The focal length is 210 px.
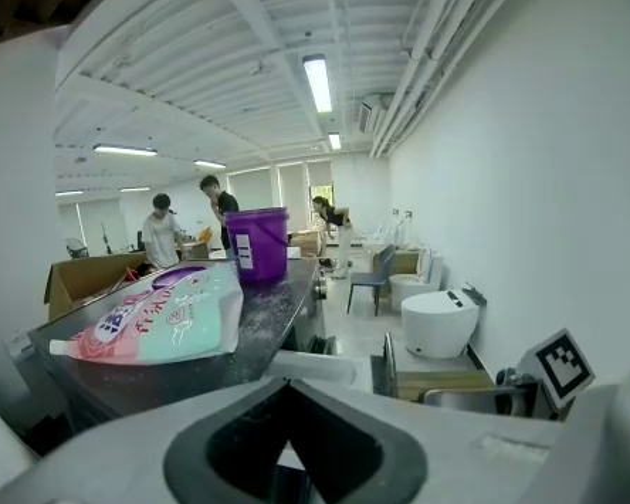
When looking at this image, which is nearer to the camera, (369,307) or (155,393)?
(155,393)

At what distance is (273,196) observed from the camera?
4784 millimetres

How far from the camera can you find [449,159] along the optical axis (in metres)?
2.151

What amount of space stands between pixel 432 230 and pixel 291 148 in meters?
3.370

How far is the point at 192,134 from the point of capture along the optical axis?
3213 mm

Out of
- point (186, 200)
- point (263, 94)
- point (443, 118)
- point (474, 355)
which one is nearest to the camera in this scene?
point (474, 355)

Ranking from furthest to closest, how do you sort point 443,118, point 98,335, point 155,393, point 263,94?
point 263,94
point 443,118
point 98,335
point 155,393

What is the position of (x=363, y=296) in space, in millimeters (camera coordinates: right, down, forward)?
(679, 596, 2892)

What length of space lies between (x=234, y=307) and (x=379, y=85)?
326.9 cm

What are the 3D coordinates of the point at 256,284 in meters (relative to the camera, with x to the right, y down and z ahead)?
(-0.129, 0.072, 0.455)

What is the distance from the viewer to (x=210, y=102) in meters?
2.444

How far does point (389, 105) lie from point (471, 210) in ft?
6.241

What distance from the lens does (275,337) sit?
0.260 metres

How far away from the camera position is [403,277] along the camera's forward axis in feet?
8.365

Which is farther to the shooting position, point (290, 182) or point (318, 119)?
point (290, 182)

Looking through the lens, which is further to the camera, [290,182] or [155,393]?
[290,182]

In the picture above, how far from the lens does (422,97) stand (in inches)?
94.58

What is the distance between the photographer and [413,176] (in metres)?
3.454

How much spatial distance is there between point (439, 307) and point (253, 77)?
301.4 centimetres

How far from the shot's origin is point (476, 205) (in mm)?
1702

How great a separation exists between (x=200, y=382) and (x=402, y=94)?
2.849 meters

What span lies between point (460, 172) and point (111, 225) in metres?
5.955

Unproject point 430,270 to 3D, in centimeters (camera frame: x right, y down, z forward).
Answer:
(127.9, 18.5, 226.0)
